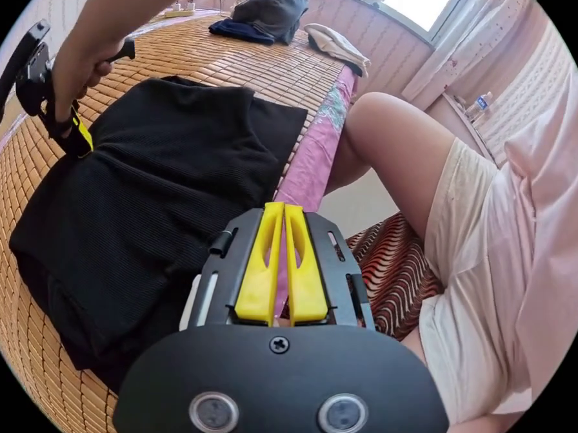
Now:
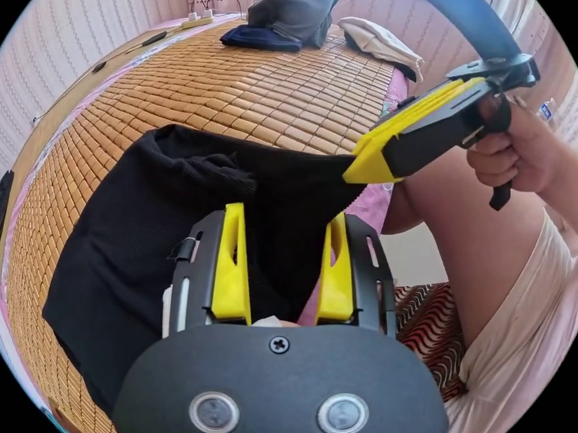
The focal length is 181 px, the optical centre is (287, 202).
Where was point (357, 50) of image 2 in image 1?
[316, 49]
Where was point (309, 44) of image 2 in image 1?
[280, 40]
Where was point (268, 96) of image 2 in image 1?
[250, 69]
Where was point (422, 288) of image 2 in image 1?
[375, 228]
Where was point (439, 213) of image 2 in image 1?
[375, 145]
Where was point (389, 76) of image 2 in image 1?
[339, 69]
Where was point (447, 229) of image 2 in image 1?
[381, 154]
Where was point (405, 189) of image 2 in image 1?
[349, 138]
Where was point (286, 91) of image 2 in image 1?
[263, 67]
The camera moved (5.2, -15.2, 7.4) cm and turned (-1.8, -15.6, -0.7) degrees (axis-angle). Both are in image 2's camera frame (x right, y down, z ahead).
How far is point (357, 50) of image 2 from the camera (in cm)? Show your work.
Same point in image 1: (316, 49)
Lens distortion: too large to triangulate
Depth ≈ 46.8 cm
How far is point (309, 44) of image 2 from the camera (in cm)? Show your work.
Same point in image 1: (280, 40)
Lens distortion: too large to triangulate
Depth ≈ 42.6 cm
